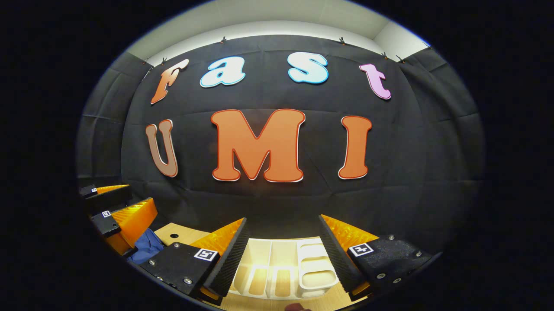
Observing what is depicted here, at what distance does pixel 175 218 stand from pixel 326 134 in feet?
3.12

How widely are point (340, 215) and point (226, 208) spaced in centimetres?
53.1

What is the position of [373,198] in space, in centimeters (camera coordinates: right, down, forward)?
(46.6, 22.1, 53.5)

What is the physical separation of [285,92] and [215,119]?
0.977 ft

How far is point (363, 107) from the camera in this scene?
49.3 cm

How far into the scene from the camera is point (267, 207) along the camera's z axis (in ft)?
1.81

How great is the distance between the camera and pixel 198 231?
1.993ft

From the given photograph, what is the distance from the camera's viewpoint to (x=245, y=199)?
54.5cm

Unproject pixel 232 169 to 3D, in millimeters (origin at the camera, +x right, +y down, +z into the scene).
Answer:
(-173, 46, 509)

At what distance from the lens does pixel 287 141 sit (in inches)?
19.26

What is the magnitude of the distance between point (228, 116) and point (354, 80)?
1.988ft

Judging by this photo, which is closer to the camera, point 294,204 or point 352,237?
point 352,237

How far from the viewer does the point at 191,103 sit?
0.49 m

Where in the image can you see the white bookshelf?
[283, 270]

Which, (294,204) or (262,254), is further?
(294,204)

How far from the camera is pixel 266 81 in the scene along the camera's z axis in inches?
19.33

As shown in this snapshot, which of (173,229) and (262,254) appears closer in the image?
(262,254)

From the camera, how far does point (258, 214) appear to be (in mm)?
565
